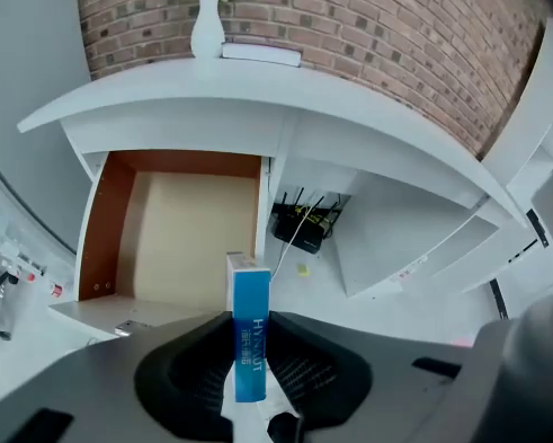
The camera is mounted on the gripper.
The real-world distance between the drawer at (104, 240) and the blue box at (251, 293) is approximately 35cm.
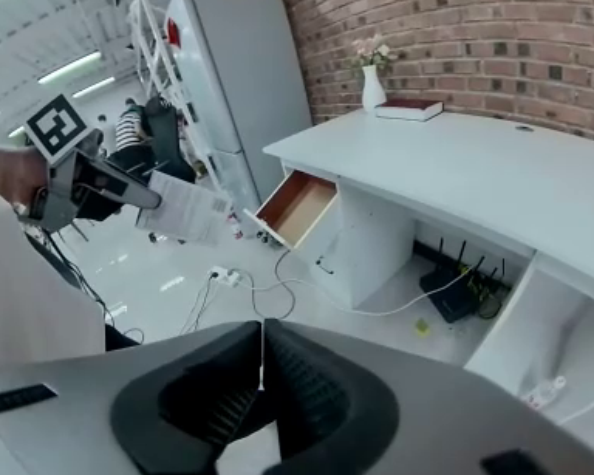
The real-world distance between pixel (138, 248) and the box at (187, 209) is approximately 227cm.
